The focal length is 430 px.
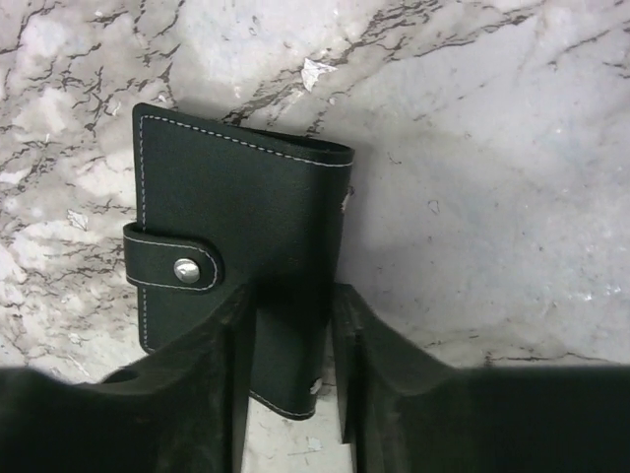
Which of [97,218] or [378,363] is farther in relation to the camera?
[97,218]

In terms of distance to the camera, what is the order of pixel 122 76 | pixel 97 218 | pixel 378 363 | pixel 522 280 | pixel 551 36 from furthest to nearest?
pixel 97 218 > pixel 122 76 > pixel 522 280 > pixel 551 36 > pixel 378 363

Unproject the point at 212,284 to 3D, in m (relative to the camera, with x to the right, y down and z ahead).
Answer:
(-0.036, 0.017, 0.149)

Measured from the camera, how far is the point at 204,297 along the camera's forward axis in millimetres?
154

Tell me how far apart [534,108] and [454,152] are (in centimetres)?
2.3

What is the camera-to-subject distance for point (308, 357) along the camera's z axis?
15.0 cm

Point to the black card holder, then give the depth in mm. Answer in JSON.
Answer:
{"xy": [230, 227], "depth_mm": 140}

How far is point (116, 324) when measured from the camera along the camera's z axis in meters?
0.199

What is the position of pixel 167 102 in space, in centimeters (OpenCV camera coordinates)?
(-5.2, -4.7, 14.9)

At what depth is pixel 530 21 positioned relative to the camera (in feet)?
0.352

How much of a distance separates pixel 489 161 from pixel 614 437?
102mm

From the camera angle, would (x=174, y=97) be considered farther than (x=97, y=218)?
No

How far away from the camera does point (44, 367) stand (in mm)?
230

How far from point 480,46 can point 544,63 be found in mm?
17

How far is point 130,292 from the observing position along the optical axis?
18.8cm

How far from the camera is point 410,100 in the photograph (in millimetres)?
123

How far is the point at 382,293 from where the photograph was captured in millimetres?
147
